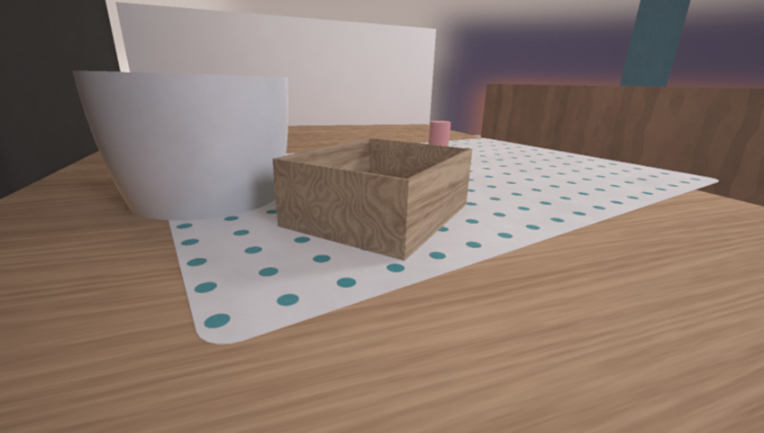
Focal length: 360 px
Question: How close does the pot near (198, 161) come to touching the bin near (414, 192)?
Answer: Approximately 1.4 inches

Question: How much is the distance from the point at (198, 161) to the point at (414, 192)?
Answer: Approximately 7.0 inches

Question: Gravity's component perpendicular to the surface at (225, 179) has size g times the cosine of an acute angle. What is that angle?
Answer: Approximately 79°

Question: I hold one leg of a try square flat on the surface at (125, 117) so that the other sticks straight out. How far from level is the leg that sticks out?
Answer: Approximately 3°

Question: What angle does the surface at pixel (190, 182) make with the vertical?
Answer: Approximately 11°

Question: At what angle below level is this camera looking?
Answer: Approximately 20°

